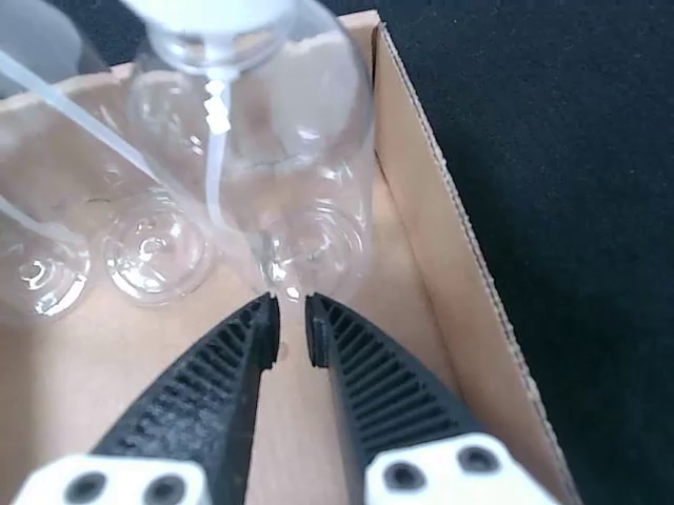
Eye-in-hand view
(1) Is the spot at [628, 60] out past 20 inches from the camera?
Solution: no
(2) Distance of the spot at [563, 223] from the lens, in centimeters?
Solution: I'd estimate 15.9 centimeters.
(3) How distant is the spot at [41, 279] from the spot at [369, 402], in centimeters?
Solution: The distance is about 13.3 centimeters.
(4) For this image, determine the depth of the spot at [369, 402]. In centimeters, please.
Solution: Around 9.3 centimeters.
